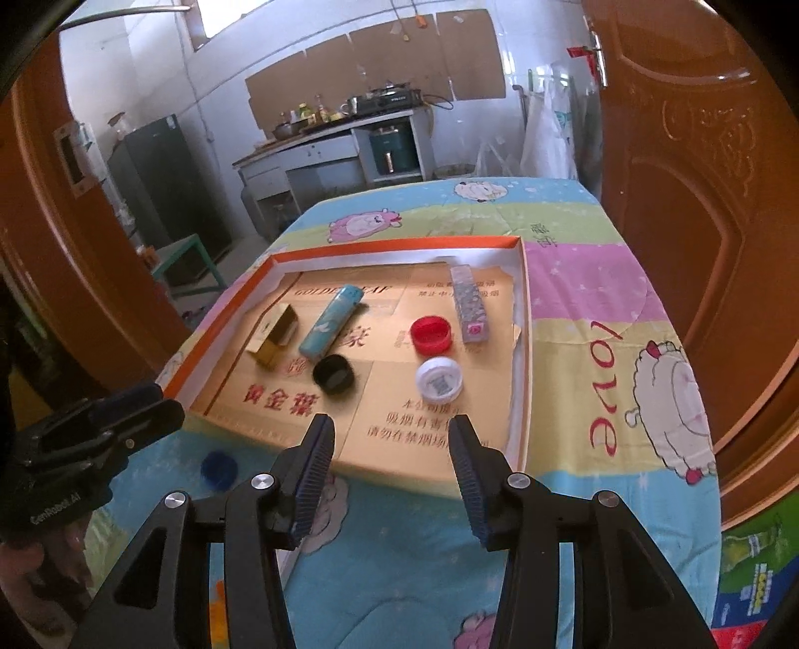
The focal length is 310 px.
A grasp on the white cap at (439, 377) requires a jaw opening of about 3 cm.
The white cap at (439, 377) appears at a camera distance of 20 cm.
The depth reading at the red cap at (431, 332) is 23 cm.
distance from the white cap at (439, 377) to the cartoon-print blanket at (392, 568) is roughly 12 cm
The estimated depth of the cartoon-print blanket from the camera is 13 cm.
